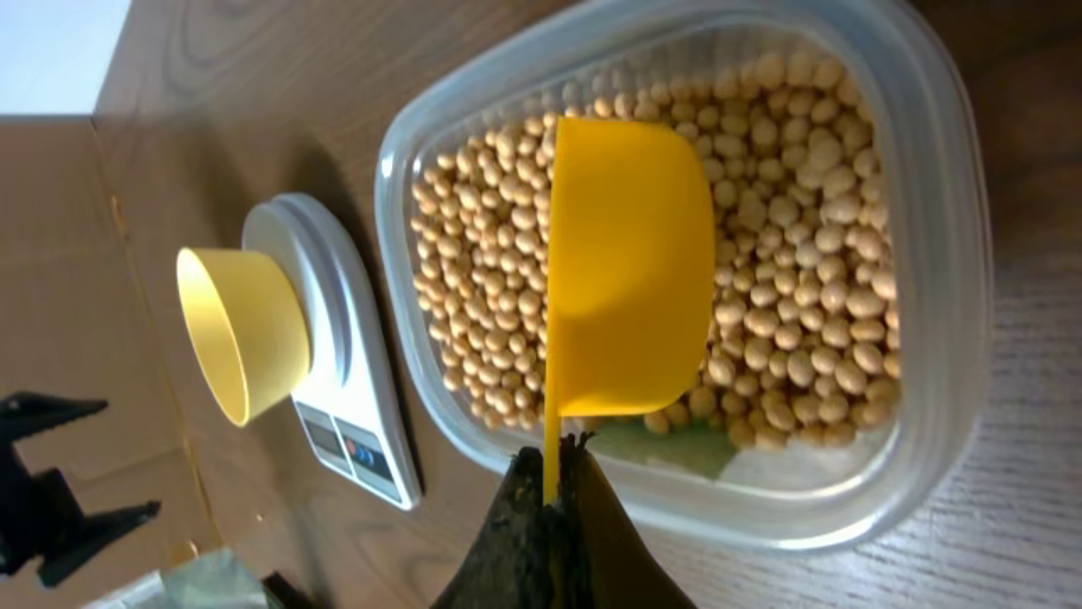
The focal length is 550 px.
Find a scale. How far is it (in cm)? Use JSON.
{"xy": [344, 398], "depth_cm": 37.7}
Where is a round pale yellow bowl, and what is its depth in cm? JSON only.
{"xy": [239, 296], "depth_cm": 31.9}
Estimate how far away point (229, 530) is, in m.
0.964
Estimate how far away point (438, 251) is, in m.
0.183
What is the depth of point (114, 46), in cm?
69.3
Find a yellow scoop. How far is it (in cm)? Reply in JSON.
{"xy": [633, 208], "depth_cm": 9.9}
